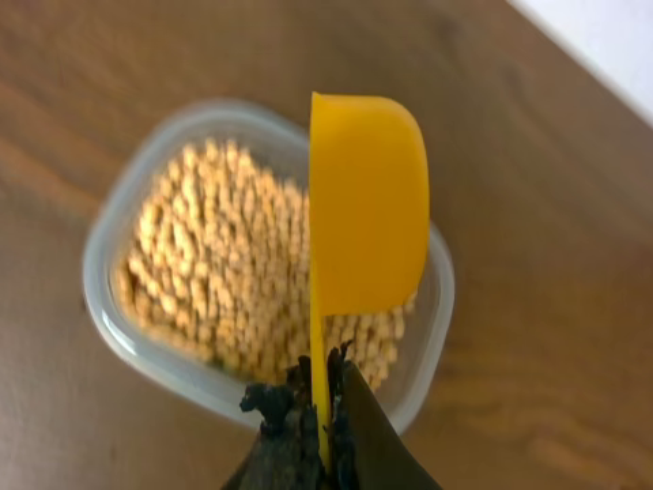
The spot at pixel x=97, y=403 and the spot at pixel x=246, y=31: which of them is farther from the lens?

the spot at pixel x=246, y=31

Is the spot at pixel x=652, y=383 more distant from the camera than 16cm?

yep

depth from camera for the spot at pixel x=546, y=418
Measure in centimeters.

about 33.7cm

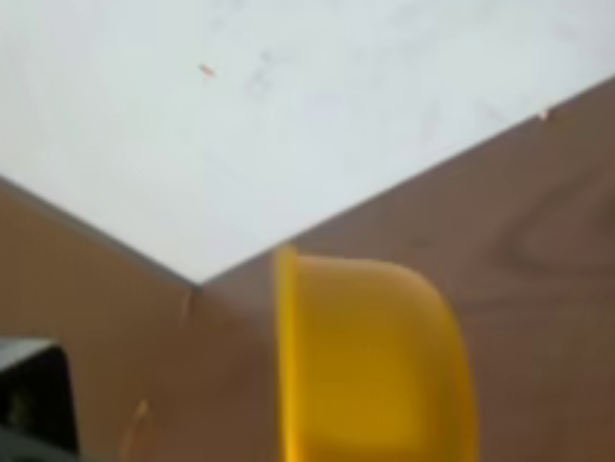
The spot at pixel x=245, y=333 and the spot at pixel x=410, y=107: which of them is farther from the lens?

the spot at pixel x=245, y=333

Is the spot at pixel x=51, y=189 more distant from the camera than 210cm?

nope

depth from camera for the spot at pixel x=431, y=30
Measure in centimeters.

about 57.7cm

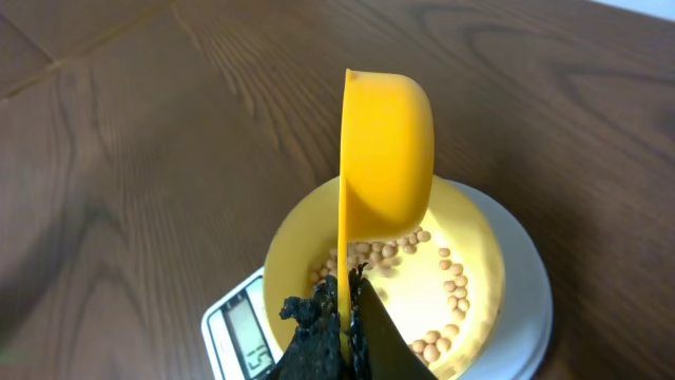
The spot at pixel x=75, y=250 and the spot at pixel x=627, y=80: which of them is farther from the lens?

the spot at pixel x=75, y=250

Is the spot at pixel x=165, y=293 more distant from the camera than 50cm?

nope

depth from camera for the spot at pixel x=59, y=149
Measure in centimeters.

about 49.7cm

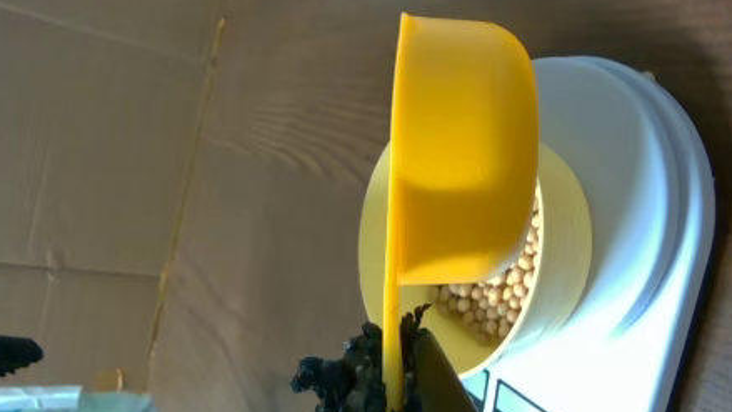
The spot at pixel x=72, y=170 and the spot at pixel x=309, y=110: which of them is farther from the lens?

the spot at pixel x=72, y=170

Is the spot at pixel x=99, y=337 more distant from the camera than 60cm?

yep

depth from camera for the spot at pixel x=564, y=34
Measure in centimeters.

about 29.2cm

